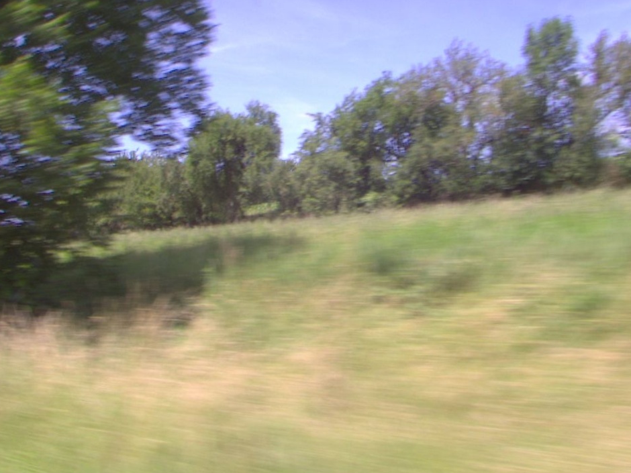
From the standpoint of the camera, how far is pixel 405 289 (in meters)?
9.30

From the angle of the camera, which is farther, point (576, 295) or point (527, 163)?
point (527, 163)

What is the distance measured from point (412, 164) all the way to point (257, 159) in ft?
41.1

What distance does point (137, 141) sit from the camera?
1545 cm

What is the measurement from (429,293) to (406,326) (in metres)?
1.03

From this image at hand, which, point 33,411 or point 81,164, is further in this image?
point 81,164

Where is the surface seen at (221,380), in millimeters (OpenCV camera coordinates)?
(-842, 1244, 5852)

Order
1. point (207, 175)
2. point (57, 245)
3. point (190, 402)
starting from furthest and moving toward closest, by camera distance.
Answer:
point (207, 175) → point (57, 245) → point (190, 402)

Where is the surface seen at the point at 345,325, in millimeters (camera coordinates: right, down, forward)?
(378, 1095, 8289)

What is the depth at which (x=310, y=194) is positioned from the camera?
34.9 meters

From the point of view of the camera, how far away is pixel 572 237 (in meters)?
9.12

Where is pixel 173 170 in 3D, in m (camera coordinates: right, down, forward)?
(-9.63, -4.29, 45.17)

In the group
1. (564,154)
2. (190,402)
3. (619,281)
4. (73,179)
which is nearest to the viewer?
(190,402)

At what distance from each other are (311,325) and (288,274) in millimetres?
1876

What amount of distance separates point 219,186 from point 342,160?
14.1 m

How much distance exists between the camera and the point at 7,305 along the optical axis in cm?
1087

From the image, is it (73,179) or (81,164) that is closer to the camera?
(73,179)

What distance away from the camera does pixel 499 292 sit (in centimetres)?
850

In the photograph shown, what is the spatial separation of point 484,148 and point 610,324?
25739 millimetres

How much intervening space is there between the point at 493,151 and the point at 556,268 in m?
23.0

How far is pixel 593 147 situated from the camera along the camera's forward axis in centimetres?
2606

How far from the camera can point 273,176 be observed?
3916 centimetres

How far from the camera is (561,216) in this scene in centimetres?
1123
